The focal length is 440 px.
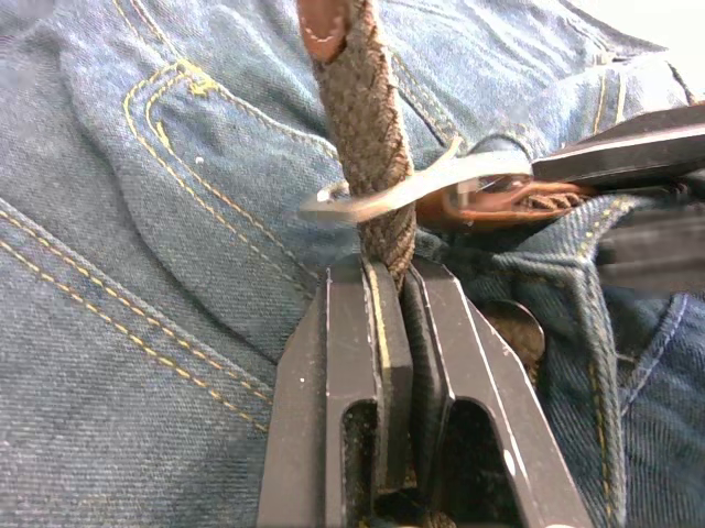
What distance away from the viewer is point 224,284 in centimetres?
10.2

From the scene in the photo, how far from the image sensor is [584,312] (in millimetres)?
83

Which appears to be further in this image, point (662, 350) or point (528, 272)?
point (662, 350)

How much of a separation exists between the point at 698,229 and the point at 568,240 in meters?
0.030

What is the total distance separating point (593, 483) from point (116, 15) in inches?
7.59

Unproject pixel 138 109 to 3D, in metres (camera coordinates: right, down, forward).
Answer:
(-0.064, -0.045, 0.128)

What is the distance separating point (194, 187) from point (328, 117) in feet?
0.192

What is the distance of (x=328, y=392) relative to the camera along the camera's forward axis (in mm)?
57

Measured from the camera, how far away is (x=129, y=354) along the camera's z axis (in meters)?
0.090

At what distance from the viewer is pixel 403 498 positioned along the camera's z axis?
0.217 ft

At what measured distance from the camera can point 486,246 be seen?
0.316ft

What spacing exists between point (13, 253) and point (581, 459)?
0.421ft

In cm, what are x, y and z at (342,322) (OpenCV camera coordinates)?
(-0.1, 0.9, 6.6)

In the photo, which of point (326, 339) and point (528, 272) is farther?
point (528, 272)

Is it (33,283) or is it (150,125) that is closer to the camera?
(33,283)

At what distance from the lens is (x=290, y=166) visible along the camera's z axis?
127 millimetres

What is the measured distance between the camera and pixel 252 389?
9.4cm
